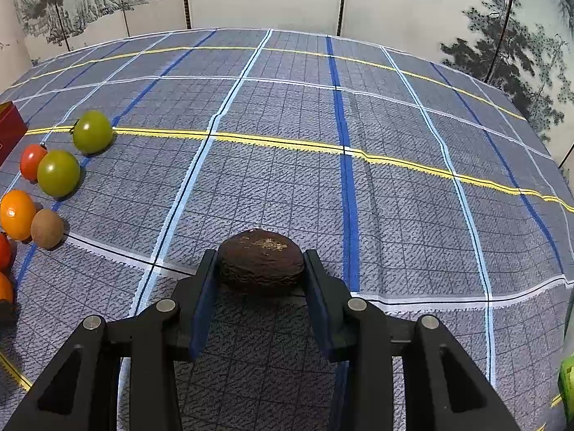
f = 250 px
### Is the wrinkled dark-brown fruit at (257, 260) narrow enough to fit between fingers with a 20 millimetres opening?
no

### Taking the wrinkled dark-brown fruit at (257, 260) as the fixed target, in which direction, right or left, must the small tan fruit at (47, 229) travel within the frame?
right

